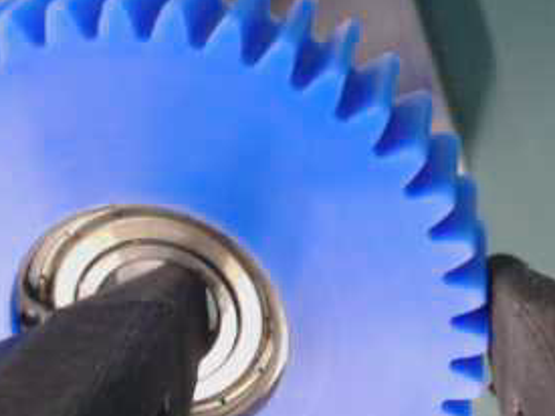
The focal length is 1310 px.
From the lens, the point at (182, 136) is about 14.8cm away.
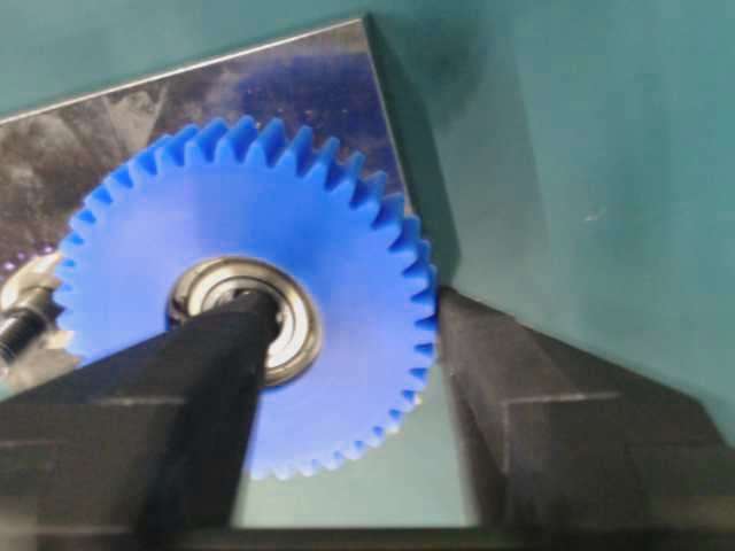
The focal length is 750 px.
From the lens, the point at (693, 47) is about 21.4cm away.
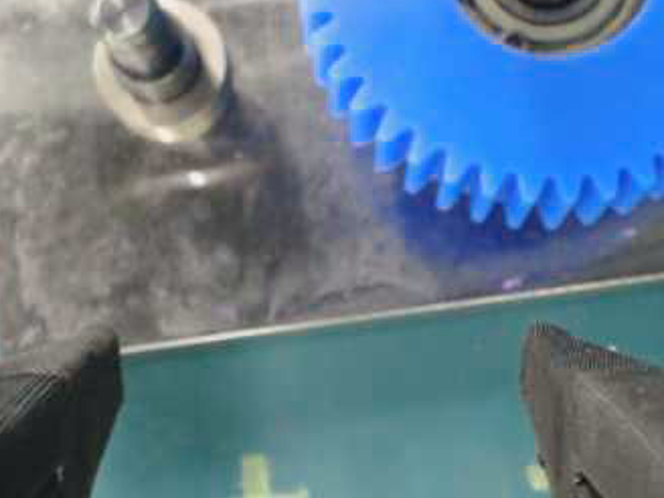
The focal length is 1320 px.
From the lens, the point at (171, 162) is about 26.8cm away.
